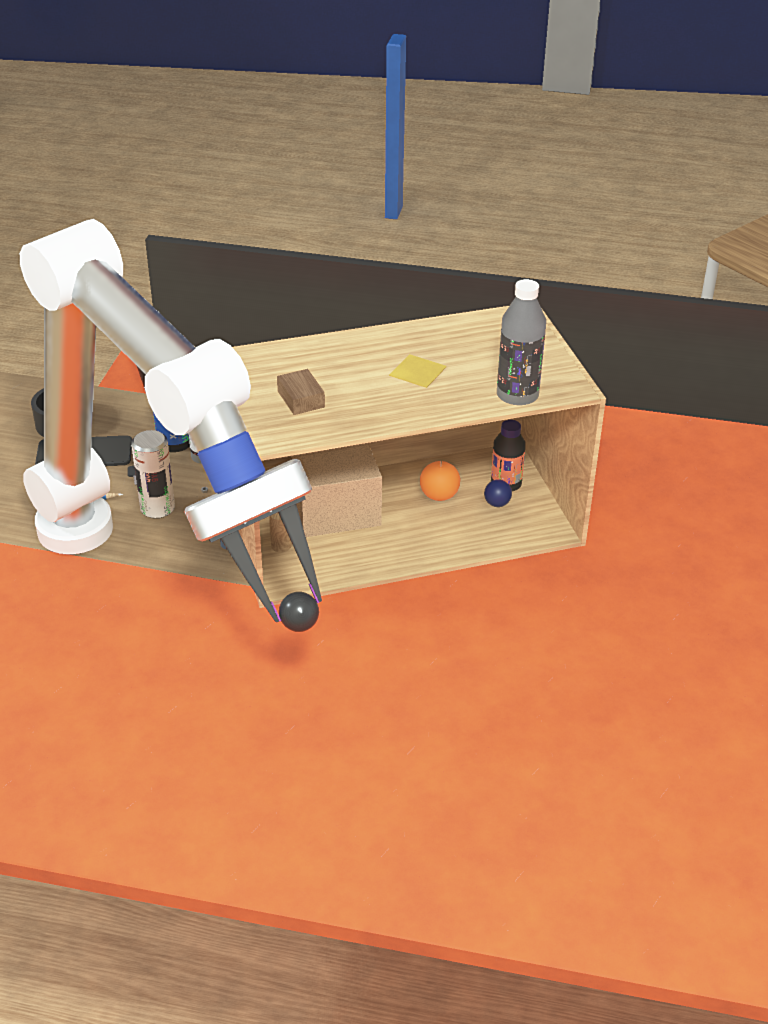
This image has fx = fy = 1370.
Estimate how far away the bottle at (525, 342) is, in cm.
184.8
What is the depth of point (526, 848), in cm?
163.4
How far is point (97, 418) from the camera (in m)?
2.29
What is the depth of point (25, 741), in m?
1.75
